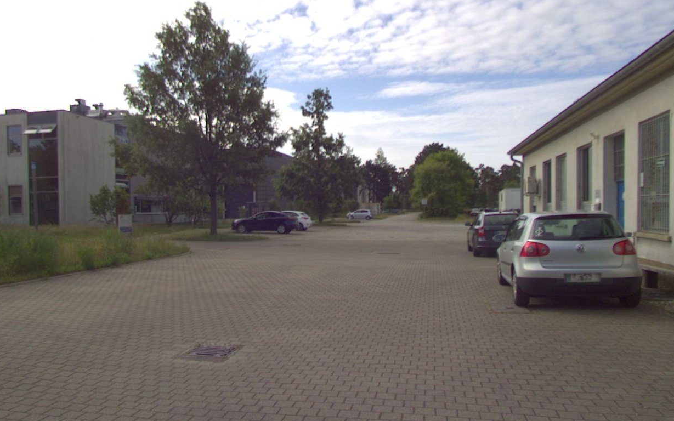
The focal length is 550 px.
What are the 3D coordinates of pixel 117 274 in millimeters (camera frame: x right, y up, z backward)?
(-5259, -1498, -12523)

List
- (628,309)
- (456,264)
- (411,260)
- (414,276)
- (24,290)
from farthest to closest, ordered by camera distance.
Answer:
(411,260)
(456,264)
(414,276)
(24,290)
(628,309)

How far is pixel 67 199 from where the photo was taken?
34036 millimetres

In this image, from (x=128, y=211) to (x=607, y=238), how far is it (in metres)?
31.3

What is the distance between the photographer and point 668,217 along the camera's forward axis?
1118 centimetres

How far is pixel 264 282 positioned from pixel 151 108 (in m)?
18.2

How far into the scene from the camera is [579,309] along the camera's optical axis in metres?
8.46

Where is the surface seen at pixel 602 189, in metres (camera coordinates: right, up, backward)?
(6.76, 0.53, -15.17)

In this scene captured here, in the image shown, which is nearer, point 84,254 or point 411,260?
point 84,254

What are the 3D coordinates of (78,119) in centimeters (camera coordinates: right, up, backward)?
(-1758, 605, -3532)

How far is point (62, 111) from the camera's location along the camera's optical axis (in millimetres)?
33822

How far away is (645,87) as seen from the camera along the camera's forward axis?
12.1 meters

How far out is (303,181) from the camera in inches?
2092

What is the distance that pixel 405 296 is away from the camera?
32.9 ft

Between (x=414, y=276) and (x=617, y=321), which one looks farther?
(x=414, y=276)

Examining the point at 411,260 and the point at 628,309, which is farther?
the point at 411,260

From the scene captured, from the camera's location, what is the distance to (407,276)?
12715mm

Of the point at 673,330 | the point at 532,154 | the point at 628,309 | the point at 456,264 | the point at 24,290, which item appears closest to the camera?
the point at 673,330

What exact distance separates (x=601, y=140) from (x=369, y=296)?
28.3ft

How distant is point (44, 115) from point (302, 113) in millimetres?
26985

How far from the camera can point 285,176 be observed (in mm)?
53292

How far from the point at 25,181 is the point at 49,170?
2.33m

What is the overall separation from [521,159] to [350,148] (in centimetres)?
3162
